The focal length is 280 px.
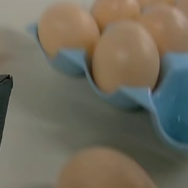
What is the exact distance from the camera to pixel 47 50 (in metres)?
0.189

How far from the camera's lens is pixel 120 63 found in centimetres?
16.4

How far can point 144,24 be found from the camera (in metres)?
0.194

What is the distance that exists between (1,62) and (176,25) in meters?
0.127

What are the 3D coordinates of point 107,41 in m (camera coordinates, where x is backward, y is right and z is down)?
(-0.172, 0.009, -0.032)

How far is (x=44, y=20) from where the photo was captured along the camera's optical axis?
0.185 metres

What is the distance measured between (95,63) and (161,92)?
44 millimetres

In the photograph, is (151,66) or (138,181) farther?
(151,66)

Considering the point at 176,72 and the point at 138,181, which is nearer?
the point at 138,181

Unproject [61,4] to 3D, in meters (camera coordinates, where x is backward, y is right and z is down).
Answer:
(-0.188, -0.022, -0.061)

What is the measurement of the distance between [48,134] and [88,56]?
2.28 inches

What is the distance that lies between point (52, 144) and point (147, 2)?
15.5 centimetres

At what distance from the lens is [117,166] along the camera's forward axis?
0.116 metres

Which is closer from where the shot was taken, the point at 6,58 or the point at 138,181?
the point at 138,181

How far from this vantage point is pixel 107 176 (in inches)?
4.40

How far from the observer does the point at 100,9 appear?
0.211 metres

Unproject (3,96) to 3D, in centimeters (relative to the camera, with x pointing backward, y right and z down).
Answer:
(-9.4, -3.0, 0.1)

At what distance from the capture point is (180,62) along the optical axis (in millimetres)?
177

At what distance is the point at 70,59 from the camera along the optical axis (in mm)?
182

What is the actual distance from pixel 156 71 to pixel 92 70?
0.135 ft

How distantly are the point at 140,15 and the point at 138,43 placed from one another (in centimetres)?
5.1
